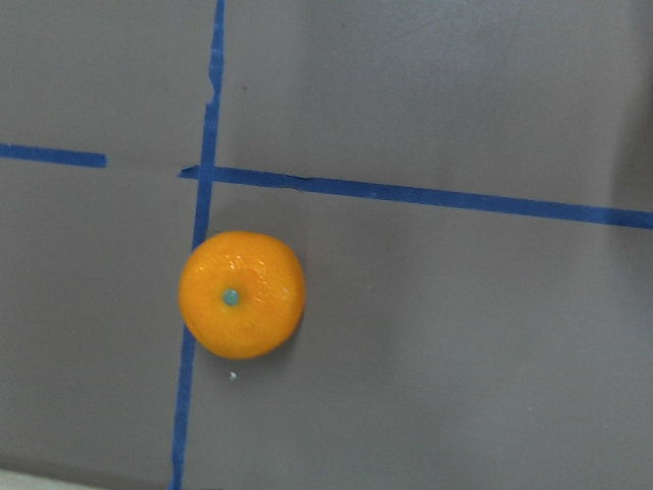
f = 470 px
> If I'm looking through this camera, how far away is point column 429, row 89?
A. 29.4 centimetres
B. 50.3 centimetres
C. 85.9 centimetres
A
> If I'm looking through this camera, how far away is point column 28, row 285?
A. 33.6 centimetres
B. 22.4 centimetres
A
> If I'm looking through this camera, how far away is point column 480, row 240?
A. 29.6 centimetres
B. 15.4 centimetres
C. 4.2 centimetres
D. 8.0 centimetres
A
> If I'm looking through this camera, how far away is point column 484, row 149?
A. 2.9 centimetres
B. 13.5 centimetres
C. 6.2 centimetres
D. 29.2 centimetres
D
> If I'm looking through this camera, how far away is point column 366, row 327?
A. 5.2 centimetres
B. 30.7 centimetres
C. 17.1 centimetres
D. 9.5 centimetres
B
> If I'm looking through this camera, how far away is point column 148, row 245?
A. 122.2 centimetres
B. 32.3 centimetres
C. 62.8 centimetres
B
> Find out if point column 334, row 444 is farther than 20 centimetres from the camera
A. Yes
B. No
A
> How far is it from point column 334, row 444 over to point column 28, row 285?
A. 24.3 centimetres
B. 11.4 centimetres
A
